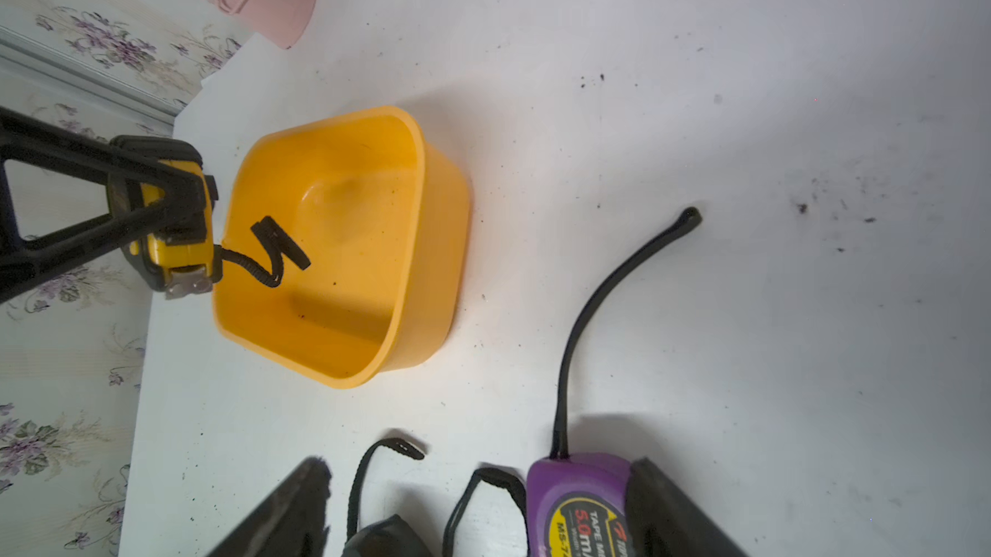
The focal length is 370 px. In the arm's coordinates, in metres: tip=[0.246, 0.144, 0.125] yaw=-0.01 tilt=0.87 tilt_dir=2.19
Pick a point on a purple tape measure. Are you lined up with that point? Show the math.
Purple tape measure: at (578, 517)
Going straight down, the gripper lands at: (604, 416)
Gap right in the image ≈ -0.005 m
Gap up in the image ≈ -0.036 m
Image right, in the arm's axes = (cos(yaw), sin(yaw)) = (cos(-0.01), sin(-0.01)) = (1.000, -0.010)
Image up, in the arm's axes = (-sin(yaw), cos(yaw)) = (0.010, 1.000)
Move = gap right × image right + gap up × image up = -0.005 × (1.000, -0.010) + (-0.036) × (0.010, 1.000) = (-0.005, -0.036) m
Goal = tip + move = (0.246, 0.144) + (-0.005, -0.036) = (0.241, 0.108) m
Distance to move = √((-0.005)² + (-0.036)²) = 0.036 m
Lined up (within 0.02 m)? 0.036 ≥ 0.02, so no
